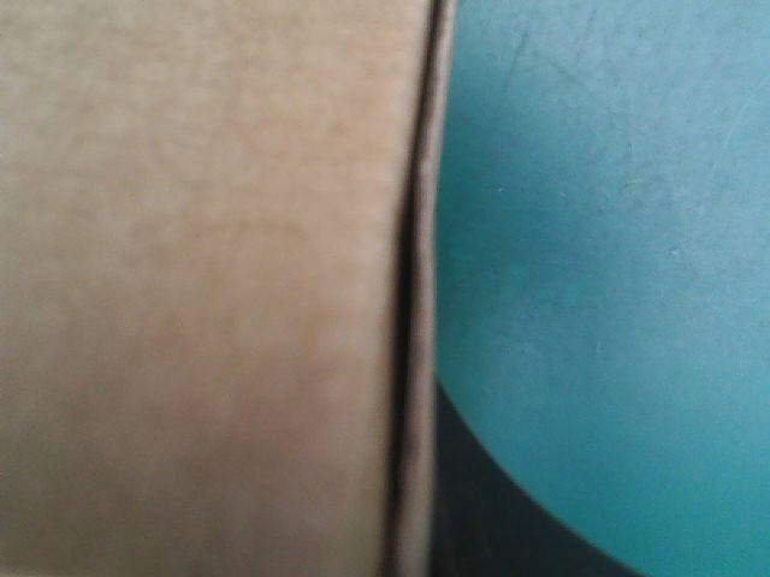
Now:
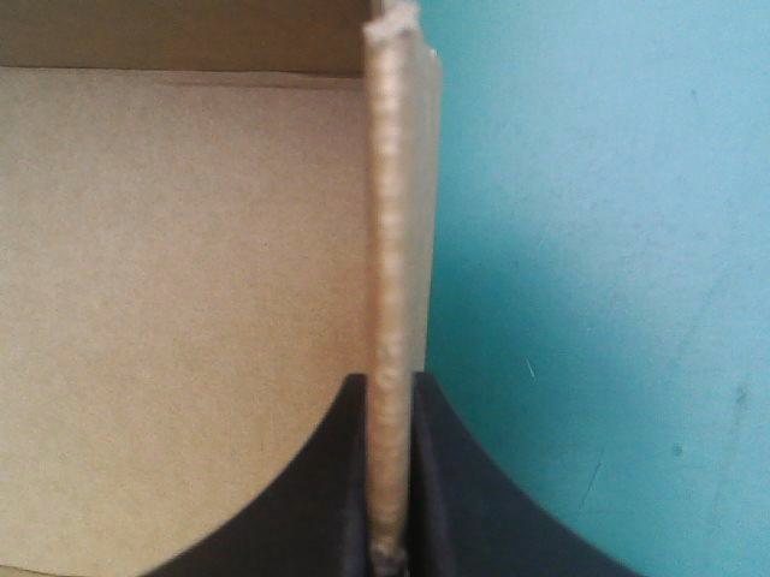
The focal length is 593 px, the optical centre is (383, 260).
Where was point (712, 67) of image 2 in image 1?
out of view
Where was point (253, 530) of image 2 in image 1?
on the gripper
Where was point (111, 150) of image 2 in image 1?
out of view
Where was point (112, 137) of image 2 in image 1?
out of view
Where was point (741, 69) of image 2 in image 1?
out of view
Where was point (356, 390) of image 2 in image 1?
on the gripper
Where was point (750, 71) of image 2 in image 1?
out of view
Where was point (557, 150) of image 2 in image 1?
out of view
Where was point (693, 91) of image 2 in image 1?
out of view
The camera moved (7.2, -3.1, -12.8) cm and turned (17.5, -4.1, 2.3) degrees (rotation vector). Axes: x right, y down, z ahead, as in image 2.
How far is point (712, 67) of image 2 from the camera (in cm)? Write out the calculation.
Same point in image 1: out of view, so can't triangulate
Estimated depth ≈ 28.9 cm
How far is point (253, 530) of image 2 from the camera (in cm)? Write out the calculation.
Same point in image 1: it moves with the camera, so can't triangulate
Estimated depth ≈ 6.8 cm
